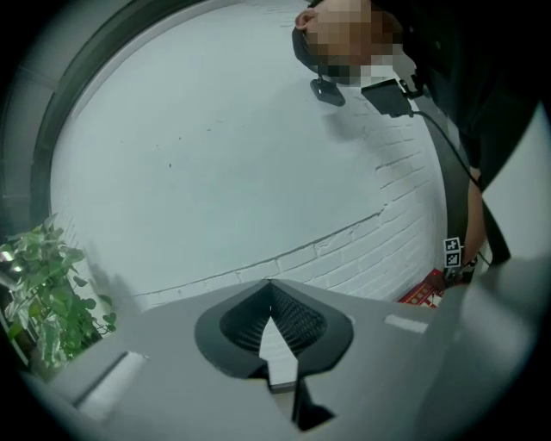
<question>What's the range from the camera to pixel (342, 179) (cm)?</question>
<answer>approximately 34.8 cm</answer>
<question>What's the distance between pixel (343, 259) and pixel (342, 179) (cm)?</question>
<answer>approximately 25.0 cm</answer>
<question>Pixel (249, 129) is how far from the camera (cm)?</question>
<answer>approximately 31.9 cm</answer>
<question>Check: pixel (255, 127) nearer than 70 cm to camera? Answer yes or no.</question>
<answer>yes</answer>
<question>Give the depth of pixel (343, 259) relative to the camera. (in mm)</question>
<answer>approximately 383 mm</answer>
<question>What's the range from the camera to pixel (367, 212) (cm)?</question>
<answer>approximately 36.5 cm</answer>
